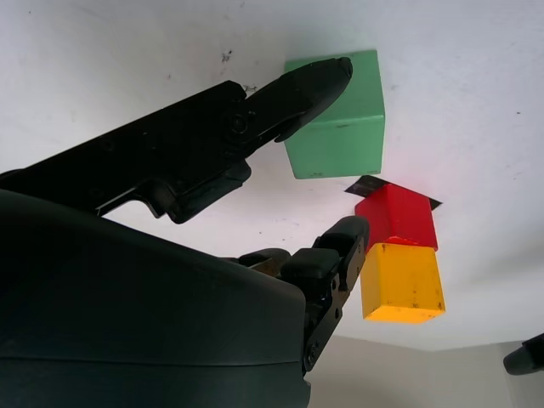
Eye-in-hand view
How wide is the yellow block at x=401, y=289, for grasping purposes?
5.8 centimeters

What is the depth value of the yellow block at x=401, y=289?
23.6 centimeters

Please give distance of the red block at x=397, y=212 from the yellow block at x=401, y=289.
5.8 centimeters

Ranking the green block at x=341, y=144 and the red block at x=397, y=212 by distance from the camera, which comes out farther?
the red block

